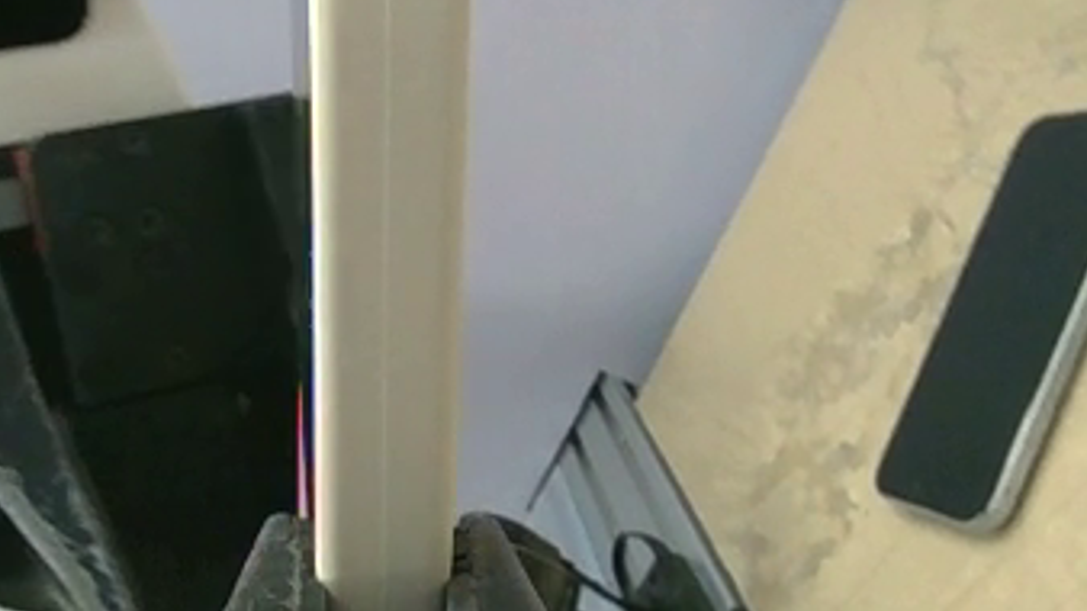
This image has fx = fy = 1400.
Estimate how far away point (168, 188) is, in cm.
25.4
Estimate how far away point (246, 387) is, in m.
0.263
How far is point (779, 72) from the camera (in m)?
0.741
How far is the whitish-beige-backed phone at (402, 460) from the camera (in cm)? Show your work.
Actual span ≈ 1.1 cm
Opposite edges: (313, 463), (455, 459)
Span in the image = √((455 − 313)² + (463 − 459)²) = 142 px
Distance from the camera = focal length × actual span ÷ span in the image = 1400 × 1.1 ÷ 142 = 10.8 cm
